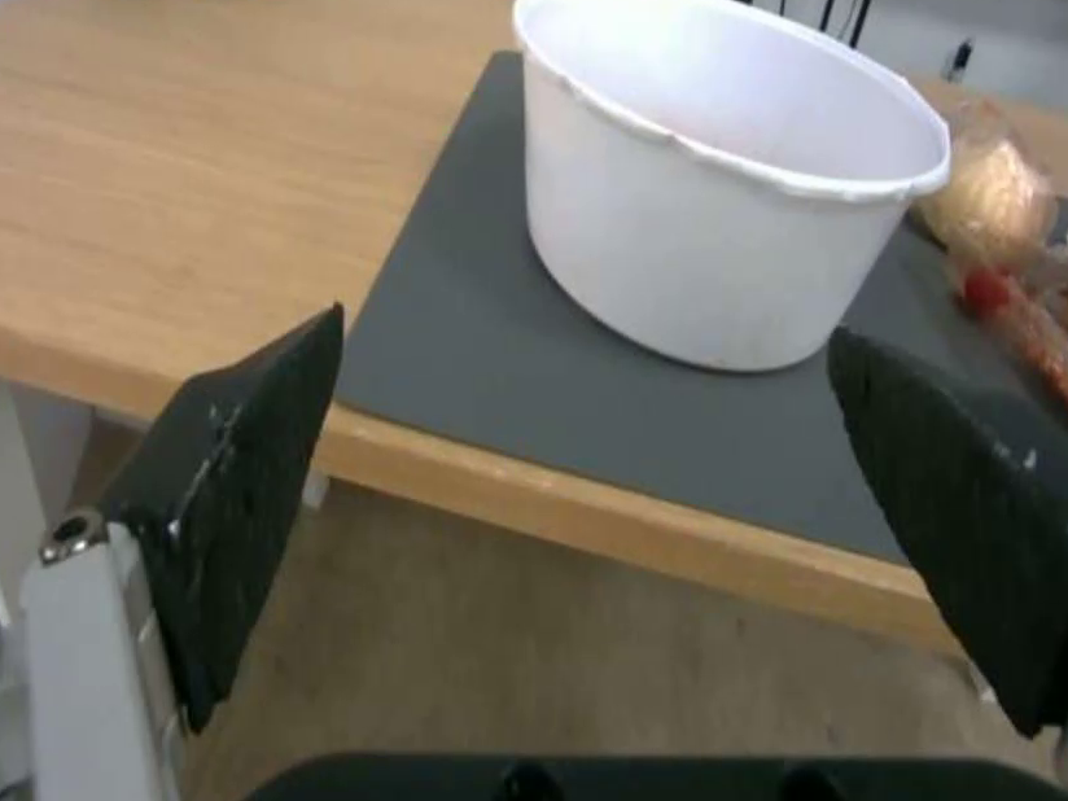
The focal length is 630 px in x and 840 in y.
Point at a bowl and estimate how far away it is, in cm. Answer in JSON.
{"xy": [718, 187], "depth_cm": 26.1}
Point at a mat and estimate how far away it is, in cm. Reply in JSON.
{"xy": [535, 395], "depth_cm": 29.4}
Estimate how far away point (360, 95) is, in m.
0.481
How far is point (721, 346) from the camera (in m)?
0.314
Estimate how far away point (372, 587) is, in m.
1.098
